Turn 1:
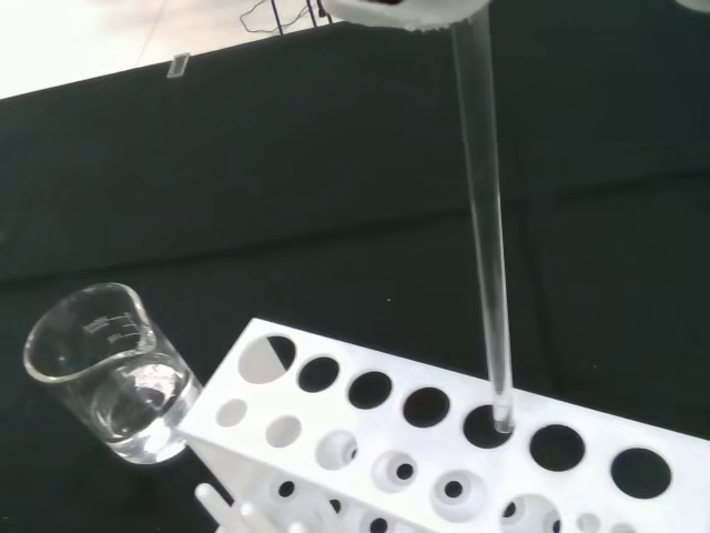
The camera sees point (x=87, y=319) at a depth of 41 cm.
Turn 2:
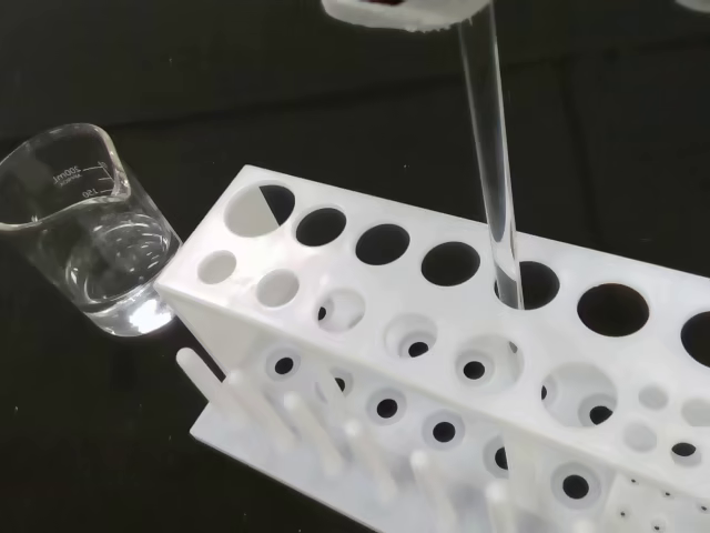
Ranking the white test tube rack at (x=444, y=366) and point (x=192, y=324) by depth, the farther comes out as point (x=192, y=324).
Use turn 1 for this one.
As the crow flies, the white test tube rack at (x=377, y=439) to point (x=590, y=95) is 39 cm.
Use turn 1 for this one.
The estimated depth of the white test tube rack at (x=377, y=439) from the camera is 29 cm.
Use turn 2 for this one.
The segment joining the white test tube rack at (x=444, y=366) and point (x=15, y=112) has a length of 47 cm.
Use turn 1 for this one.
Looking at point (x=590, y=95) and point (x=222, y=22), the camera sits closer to point (x=590, y=95).
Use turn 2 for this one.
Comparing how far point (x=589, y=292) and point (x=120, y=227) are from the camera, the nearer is point (x=589, y=292).
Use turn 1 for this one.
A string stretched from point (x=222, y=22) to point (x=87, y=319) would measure 260 cm.
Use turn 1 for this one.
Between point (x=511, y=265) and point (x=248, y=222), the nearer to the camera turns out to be point (x=511, y=265).
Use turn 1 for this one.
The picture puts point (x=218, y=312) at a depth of 50 cm.
